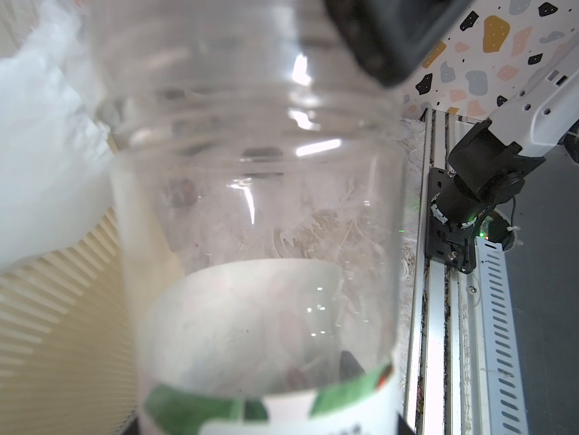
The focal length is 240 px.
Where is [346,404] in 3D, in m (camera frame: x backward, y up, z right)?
(-0.070, -0.050, 0.016)

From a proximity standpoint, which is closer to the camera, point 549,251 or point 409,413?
point 409,413

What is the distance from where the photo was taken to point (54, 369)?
0.421 ft

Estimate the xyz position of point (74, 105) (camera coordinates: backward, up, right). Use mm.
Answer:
(-85, 39, -79)

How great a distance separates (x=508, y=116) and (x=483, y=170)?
63 mm

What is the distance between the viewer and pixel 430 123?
60.9cm

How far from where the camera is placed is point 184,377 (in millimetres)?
117

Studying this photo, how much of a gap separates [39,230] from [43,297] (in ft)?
0.176

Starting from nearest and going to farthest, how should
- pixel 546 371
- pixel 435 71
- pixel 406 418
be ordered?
1. pixel 406 418
2. pixel 546 371
3. pixel 435 71

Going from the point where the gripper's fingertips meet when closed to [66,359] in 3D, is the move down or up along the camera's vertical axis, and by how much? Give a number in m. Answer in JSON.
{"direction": "down", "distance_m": 0.026}

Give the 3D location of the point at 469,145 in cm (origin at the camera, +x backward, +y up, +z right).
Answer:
(-36.4, 9.3, 24.9)

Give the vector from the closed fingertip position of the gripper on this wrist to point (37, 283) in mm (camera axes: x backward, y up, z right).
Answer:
(-14, 25, -114)

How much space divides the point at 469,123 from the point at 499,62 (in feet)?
0.377

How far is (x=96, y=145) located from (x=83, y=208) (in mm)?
26

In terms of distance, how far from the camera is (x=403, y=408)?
294 mm

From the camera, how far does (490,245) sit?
0.431 meters

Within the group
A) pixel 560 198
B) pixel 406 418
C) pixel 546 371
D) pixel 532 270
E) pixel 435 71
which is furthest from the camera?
pixel 435 71

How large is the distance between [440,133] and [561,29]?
217 mm

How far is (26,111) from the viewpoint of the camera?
0.072m

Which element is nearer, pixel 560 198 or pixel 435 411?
pixel 435 411

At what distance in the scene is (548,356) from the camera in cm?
33.8

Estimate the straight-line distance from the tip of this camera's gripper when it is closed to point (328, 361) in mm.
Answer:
104

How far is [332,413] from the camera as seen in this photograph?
0.065m

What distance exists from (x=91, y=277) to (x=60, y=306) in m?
0.020

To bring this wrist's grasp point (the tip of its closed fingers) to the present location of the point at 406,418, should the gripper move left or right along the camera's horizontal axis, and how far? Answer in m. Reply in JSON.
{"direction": "right", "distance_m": 0.143}

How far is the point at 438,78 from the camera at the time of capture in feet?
1.910

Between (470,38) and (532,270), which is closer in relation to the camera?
(532,270)
